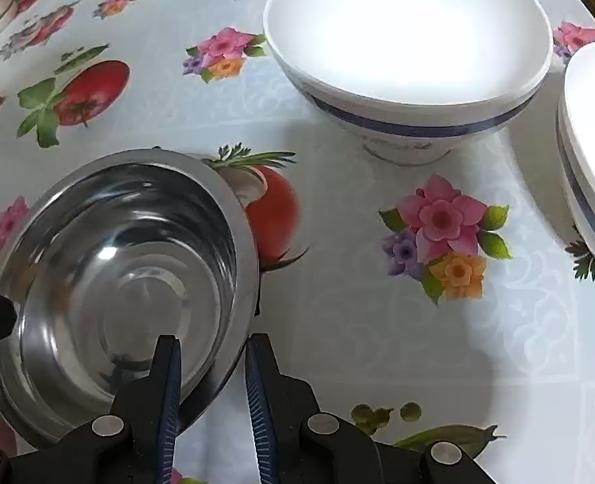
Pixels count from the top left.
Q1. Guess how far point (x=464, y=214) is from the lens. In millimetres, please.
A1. 167 mm

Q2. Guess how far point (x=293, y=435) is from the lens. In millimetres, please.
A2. 78 mm

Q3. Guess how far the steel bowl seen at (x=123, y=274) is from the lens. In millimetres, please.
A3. 168 mm

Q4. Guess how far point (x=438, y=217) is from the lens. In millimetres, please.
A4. 168 mm

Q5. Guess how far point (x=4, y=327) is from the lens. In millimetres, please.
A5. 123 mm

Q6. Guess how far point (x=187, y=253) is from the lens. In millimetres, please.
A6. 166 mm

